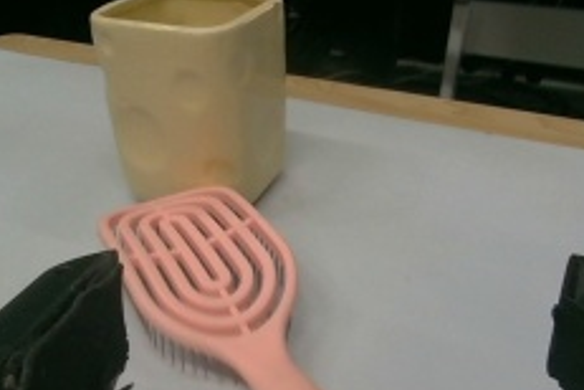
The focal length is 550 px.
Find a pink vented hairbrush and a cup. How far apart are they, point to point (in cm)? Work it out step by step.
Pink vented hairbrush: at (211, 279), depth ~ 24.0 cm
Cup: at (188, 36), depth ~ 25.2 cm
Offset in the image plane ~ 11.2 cm
Depth offset = 25.2 - 24.0 = 1.2 cm
Distance = sqrt(offset in the image plane**2 + depth offset**2) = sqrt(11.2**2 + 1.2**2) = 11.3 cm
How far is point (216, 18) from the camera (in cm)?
32.5
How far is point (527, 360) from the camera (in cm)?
23.7
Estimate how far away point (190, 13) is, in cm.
32.9
